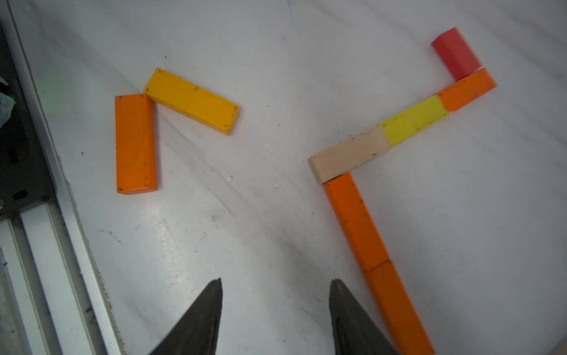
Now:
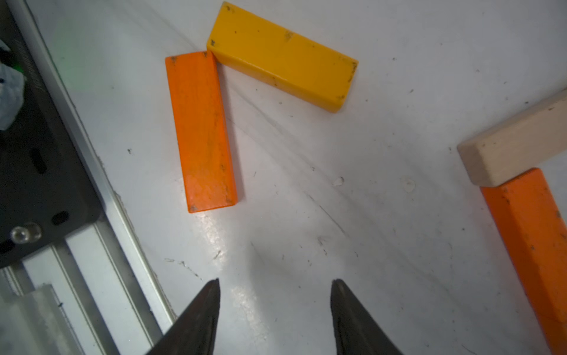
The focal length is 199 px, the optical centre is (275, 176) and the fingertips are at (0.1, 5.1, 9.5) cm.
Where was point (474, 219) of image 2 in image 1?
[319, 206]
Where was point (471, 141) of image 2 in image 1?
[312, 156]
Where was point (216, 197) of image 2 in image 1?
[138, 183]
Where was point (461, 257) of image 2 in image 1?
[311, 232]
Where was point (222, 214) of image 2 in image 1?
[144, 198]
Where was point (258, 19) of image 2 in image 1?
[177, 79]
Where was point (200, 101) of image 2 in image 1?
[135, 123]
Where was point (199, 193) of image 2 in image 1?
[126, 179]
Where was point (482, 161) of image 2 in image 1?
[315, 167]
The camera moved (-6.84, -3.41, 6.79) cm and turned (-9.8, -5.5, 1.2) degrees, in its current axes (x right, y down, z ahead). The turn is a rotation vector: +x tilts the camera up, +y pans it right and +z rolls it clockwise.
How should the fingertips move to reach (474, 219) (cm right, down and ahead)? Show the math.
Same point in image 1: (319, 206)
Lens distortion: small
Corrected for the turn = (319, 206) rotated by (9.8, 5.5, -1.2) degrees = (339, 171)
Disparity in x = 339 - 474 = -135 px
Pixels from centre = 339 - 275 = 64 px
Depth = (focal length · move right - pixels from centre · move ahead) / disparity = (199 · (-6.84) - 64 · 6.79) / (-135) = (-1361.16 - 434.56) / (-135) = -1795.72 / (-135) = 13.3 cm
Right of the camera ≈ 13.4 cm
Down from the camera ≈ 2.7 cm
Offset = (right, down, depth) - fingertips = (13.4, 2.7, 13.3) - (0.1, 5.1, 9.5) = (13.3, -2.4, 3.8) cm
Between the fingers? no
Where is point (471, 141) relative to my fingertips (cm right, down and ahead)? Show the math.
Same point in image 1: (312, 156)
Lens distortion: small
Corrected for the turn = (312, 156) rotated by (9.8, 5.5, -1.2) degrees = (333, 119)
Disparity in x = 333 - 471 = -138 px
Pixels from centre = 333 - 275 = 58 px
Depth = (focal length · move right - pixels from centre · move ahead) / disparity = (199 · (-6.84) - 58 · 6.79) / (-138) = (-1361.16 - 393.82) / (-138) = -1754.98 / (-138) = 12.7 cm
Right of the camera ≈ 12.6 cm
Down from the camera ≈ -2.1 cm
Offset = (right, down, depth) - fingertips = (12.6, -2.1, 12.7) - (0.1, 5.1, 9.5) = (12.5, -7.2, 3.2) cm
Between the fingers? no
